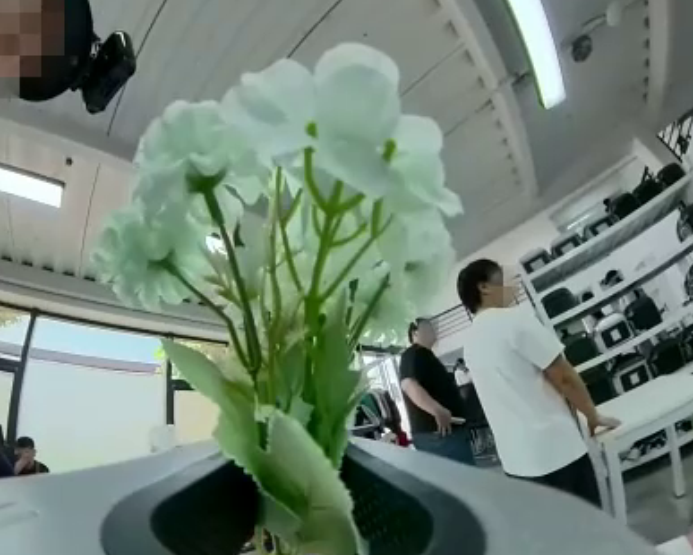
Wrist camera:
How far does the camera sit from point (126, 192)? Depth: 1.595 metres.
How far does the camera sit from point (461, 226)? Depth: 3.197 metres.
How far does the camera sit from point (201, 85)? Depth: 1.279 metres.
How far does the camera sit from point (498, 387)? Depth: 0.957 metres.
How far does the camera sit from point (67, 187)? Depth: 1.325 metres.
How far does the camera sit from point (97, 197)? Depth: 1.514 metres.
